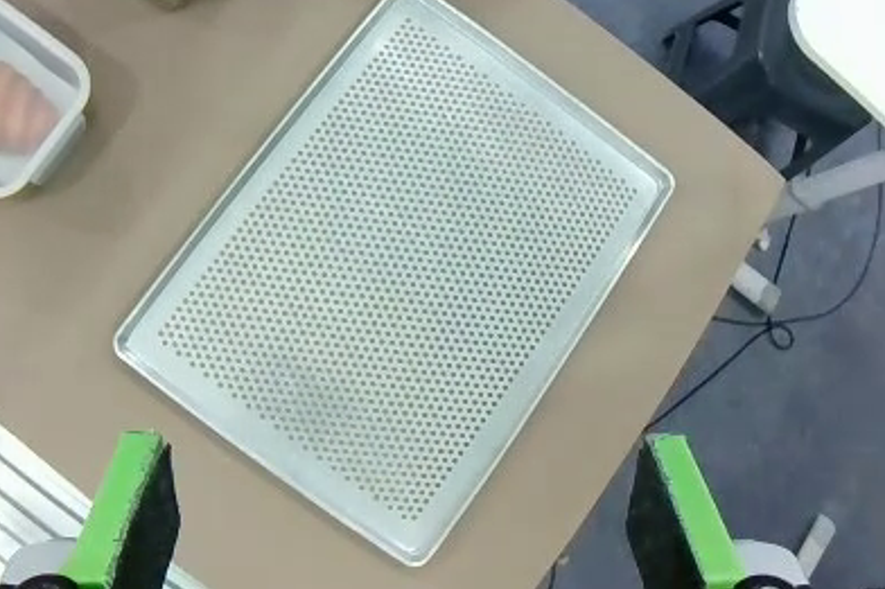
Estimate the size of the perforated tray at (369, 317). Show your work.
Real size ~ 40.8 cm
Opposite edges: (260, 461), (547, 79)
Apparent size = sqrt((547 - 260)**2 + (461 - 79)**2) = 478 px
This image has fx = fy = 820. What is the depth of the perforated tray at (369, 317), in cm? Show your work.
Distance from the camera = focal length * real size / apparent size = 820 * 40.8 / 478 = 70.0 cm
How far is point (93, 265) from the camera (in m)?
0.635
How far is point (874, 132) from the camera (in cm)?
173.9
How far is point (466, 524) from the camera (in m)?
0.642
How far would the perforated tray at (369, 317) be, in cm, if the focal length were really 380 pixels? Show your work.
Distance from the camera = focal length * real size / apparent size = 380 * 40.8 / 478 = 32.4 cm
